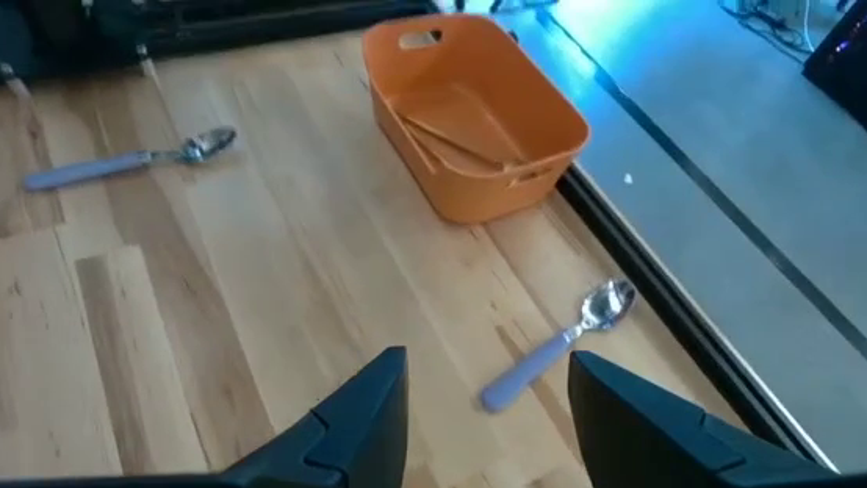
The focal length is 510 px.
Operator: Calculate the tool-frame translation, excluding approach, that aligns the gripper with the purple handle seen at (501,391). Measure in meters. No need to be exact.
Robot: 0.02 to the right / 0.15 down
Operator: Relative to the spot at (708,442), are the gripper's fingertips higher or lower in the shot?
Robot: higher
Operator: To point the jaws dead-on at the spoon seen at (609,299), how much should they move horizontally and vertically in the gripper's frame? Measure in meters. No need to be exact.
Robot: 0.12 to the right / 0.11 down
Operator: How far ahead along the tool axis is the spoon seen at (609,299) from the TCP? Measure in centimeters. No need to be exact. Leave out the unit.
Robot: 30
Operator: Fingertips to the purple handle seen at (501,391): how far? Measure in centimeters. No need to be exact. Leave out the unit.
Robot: 27
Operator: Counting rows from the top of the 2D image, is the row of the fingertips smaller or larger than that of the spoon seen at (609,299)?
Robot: larger
